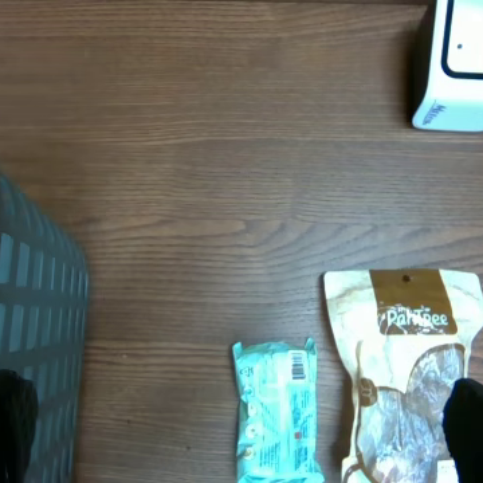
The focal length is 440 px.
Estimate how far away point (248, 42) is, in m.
0.477
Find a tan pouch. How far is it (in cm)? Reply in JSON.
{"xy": [409, 314], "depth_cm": 39.0}
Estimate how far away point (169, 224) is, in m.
0.442
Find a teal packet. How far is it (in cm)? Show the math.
Position in the image: (275, 366)
Edge pixels: (239, 414), (316, 410)
Size in the image = sqrt((316 - 239)^2 + (414 - 410)^2) = 77 px
Physical size ≈ 6.8 cm
Depth = focal length * physical size / size in the image = 440 * 6.8 / 77 = 38.9 cm
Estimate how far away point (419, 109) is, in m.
0.424
